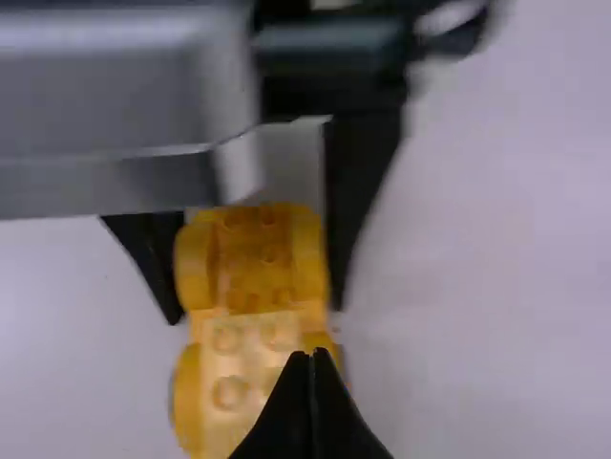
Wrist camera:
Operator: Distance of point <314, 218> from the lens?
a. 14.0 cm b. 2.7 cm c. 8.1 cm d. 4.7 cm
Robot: a
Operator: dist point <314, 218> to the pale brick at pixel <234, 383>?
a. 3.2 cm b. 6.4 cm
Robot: b
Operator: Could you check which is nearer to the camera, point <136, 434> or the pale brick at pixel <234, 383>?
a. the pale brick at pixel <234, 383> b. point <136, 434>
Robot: a
